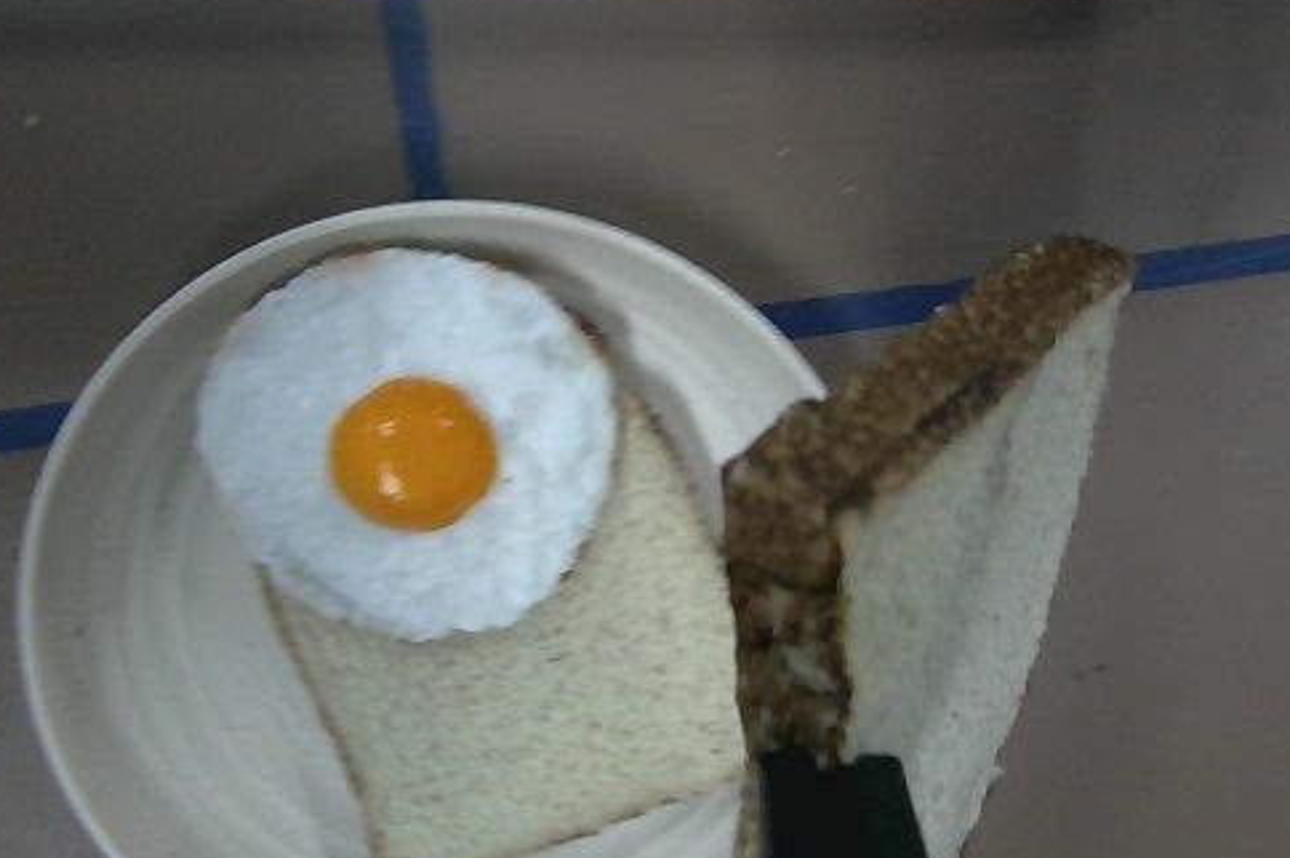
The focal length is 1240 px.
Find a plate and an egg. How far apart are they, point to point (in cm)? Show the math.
Plate: at (187, 747), depth: about 29.9 cm
Egg: at (406, 414), depth: about 27.4 cm
Gap across the image: about 10.0 cm
Depth gap = 29.9 - 27.4 = 2.5 cm
Total distance = sqrt(gap across the image^2 + depth gap^2) = sqrt(10.0^2 + 2.5^2) = 10.3 cm
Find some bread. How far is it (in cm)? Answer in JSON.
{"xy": [899, 512], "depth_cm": 15.6}
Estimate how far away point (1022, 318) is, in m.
0.20
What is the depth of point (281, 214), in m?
0.30
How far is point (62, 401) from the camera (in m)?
0.29
